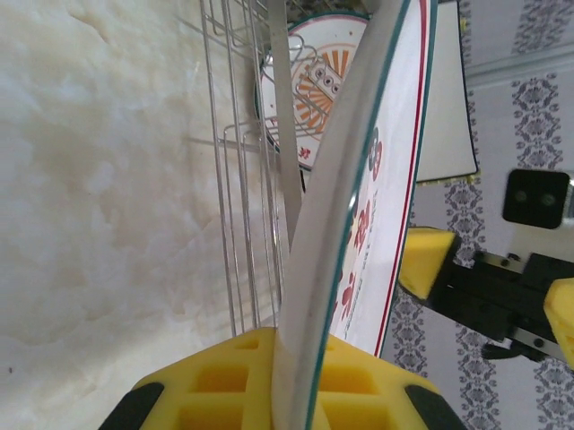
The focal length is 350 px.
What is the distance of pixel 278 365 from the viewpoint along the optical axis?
0.06 m

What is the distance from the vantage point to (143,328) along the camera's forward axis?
25.6cm

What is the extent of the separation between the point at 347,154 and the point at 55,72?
22.7 centimetres

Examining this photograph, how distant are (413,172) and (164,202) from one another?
0.19 metres

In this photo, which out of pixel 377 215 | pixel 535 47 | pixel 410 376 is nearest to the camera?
pixel 410 376

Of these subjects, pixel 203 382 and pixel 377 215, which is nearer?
pixel 203 382

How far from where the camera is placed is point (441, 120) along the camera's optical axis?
43.1cm

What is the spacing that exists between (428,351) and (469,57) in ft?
1.97

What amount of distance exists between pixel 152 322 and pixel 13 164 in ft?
0.46

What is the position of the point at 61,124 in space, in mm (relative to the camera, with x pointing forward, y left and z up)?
(215, 135, 58)

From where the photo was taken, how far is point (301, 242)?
6.5cm

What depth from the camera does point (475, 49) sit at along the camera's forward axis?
609 millimetres

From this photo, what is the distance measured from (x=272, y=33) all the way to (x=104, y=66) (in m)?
0.12

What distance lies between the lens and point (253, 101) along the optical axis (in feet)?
1.35

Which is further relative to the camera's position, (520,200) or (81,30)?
(520,200)

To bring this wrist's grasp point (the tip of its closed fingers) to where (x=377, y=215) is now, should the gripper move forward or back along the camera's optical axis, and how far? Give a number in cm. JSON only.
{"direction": "forward", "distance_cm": 6.0}

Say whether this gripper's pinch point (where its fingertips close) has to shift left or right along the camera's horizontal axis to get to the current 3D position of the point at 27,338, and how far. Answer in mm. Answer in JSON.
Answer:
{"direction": "left", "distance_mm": 139}

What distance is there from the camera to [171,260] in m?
0.29

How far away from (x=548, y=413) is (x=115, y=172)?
0.86 m

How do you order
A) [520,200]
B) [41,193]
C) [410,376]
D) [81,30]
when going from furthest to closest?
1. [520,200]
2. [81,30]
3. [41,193]
4. [410,376]

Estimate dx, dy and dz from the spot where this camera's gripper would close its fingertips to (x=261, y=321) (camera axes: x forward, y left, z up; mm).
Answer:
(301, 23, -81)

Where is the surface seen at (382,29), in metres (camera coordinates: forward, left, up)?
(0.069, -0.020, 0.038)

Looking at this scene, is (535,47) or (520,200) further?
(535,47)

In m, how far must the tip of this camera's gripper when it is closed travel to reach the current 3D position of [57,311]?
0.17

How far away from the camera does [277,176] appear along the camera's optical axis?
0.45m

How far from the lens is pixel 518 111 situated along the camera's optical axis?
0.67 m

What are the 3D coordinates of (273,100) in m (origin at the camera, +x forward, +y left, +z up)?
(0.421, 0.009, 0.140)
